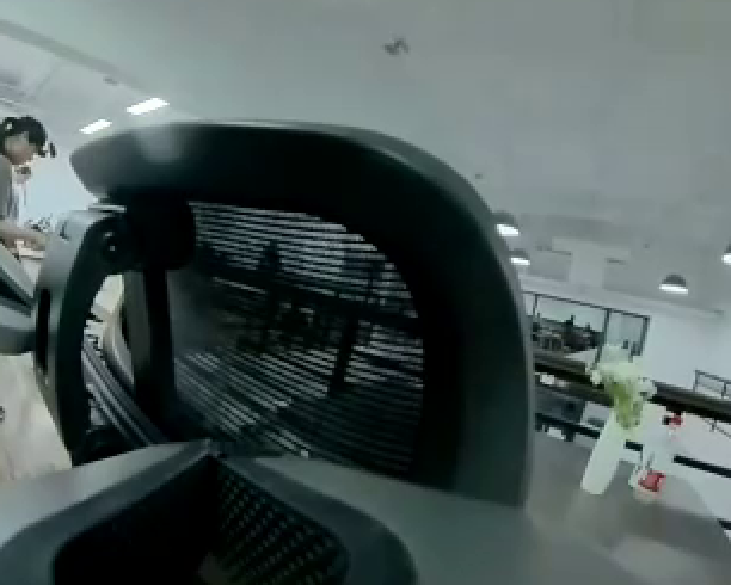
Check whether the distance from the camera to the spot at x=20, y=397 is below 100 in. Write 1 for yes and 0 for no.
1
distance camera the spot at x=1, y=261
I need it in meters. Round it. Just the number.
0.15
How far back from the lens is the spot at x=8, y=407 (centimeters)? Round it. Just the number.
128
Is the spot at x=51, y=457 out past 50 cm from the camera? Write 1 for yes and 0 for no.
1
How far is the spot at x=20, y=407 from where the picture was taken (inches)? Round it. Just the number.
53
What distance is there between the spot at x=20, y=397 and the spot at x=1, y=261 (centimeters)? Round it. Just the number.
222
